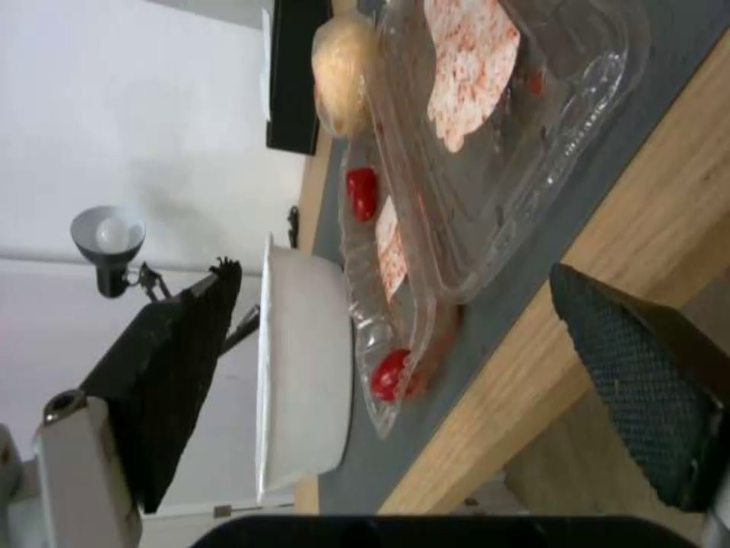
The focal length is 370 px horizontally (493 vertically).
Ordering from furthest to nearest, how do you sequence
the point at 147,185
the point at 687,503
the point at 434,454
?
1. the point at 147,185
2. the point at 434,454
3. the point at 687,503

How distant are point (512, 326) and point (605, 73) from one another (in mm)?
87

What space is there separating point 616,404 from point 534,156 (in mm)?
79

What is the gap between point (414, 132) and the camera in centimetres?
24.7

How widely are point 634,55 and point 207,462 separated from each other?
3.923 feet

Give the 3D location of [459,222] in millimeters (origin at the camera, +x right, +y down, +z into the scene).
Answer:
(49, -19, 195)

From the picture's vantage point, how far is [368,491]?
356 mm

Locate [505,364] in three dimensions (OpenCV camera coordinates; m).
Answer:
(0.067, 0.034, 0.179)

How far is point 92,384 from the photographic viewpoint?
0.242ft

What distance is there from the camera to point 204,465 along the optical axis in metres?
1.06

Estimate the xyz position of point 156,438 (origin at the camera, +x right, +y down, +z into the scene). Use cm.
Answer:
(-4.5, 2.7, 7.9)

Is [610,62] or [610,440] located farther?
[610,440]

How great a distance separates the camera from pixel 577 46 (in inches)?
5.20

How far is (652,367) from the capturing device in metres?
0.08

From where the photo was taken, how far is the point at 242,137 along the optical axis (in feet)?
2.81

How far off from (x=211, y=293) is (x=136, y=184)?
0.94m

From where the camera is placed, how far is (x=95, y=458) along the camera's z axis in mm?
63

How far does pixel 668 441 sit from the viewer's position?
0.08 metres

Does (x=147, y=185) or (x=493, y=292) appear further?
(x=147, y=185)

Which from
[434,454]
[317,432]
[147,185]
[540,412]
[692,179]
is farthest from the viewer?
[147,185]

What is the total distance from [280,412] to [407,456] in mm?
135

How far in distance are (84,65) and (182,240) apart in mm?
381

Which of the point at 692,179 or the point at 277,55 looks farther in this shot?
the point at 277,55
